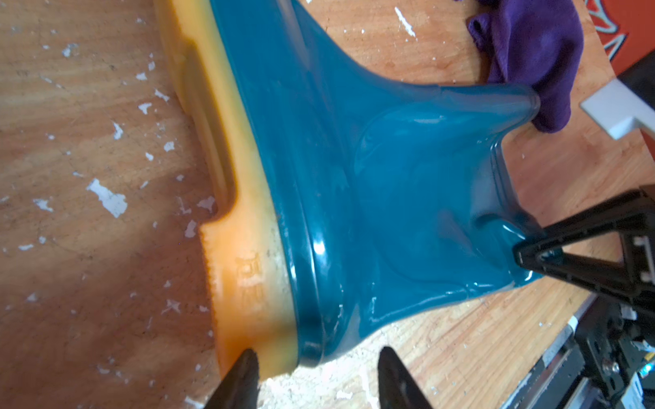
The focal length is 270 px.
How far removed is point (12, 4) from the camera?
12.3cm

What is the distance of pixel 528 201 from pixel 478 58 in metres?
0.139

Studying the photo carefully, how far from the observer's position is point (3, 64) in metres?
0.117

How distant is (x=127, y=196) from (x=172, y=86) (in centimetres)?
6.2

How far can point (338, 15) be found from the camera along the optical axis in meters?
0.210

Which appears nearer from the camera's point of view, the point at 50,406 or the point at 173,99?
the point at 50,406

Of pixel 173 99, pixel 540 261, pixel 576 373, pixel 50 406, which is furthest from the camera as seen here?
pixel 576 373

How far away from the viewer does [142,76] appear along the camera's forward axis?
0.466 ft

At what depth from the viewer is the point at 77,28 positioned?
133mm

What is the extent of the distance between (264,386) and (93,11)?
20.6 centimetres

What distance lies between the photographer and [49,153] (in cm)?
11.9

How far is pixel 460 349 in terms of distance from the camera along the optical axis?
202 millimetres

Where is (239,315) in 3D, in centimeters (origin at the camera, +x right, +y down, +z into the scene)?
(-3.1, 3.6, 9.2)

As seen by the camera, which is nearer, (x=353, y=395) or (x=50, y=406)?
(x=50, y=406)

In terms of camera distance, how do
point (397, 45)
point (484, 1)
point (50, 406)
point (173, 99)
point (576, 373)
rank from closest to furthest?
1. point (50, 406)
2. point (173, 99)
3. point (397, 45)
4. point (576, 373)
5. point (484, 1)

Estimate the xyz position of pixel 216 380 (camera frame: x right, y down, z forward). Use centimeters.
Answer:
(-5.6, 8.2, 13.2)

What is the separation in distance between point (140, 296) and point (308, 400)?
0.336 feet

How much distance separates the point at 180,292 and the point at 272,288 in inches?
2.65

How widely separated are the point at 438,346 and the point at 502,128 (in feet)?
0.581

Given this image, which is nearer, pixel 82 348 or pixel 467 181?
pixel 82 348

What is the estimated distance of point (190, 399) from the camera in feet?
0.414

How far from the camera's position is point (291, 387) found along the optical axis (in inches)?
5.78

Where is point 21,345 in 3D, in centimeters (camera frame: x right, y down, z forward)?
(-12.6, 5.5, 10.4)
